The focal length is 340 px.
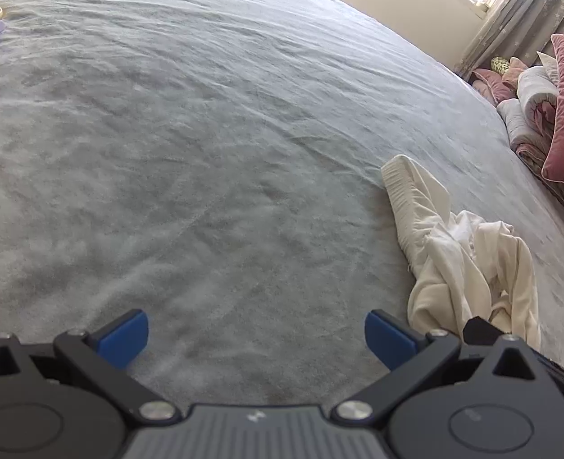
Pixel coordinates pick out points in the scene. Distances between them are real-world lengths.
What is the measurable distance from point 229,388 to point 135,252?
8.9 centimetres

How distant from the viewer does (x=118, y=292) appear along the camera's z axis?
155 millimetres

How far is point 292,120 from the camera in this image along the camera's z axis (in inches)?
13.33

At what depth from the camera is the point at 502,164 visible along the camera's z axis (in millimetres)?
662

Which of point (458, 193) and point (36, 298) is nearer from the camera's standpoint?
point (36, 298)

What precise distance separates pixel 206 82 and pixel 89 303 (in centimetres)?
25.7

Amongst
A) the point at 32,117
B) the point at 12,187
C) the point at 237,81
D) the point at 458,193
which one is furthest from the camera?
the point at 458,193

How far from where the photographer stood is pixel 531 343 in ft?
0.709

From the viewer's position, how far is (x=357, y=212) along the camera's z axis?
284 millimetres

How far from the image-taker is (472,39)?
74.72 inches

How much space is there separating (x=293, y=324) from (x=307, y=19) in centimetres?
76.1

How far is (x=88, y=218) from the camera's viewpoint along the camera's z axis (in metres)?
0.173

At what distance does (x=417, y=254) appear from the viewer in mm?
252

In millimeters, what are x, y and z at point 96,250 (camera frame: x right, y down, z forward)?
(-100, 12, 163)

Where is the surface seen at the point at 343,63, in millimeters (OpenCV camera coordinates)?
(116, -304, 561)

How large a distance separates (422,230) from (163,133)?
0.720 feet

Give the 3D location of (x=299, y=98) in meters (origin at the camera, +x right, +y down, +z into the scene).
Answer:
(0.022, -0.154, 0.378)

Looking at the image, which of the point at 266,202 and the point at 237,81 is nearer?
the point at 266,202

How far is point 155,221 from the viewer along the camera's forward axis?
0.193 meters

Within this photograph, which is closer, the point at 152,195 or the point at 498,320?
the point at 152,195

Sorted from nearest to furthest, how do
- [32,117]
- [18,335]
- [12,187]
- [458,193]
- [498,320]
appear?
[18,335] → [12,187] → [32,117] → [498,320] → [458,193]

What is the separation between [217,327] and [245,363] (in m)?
0.024

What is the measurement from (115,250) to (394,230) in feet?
0.753
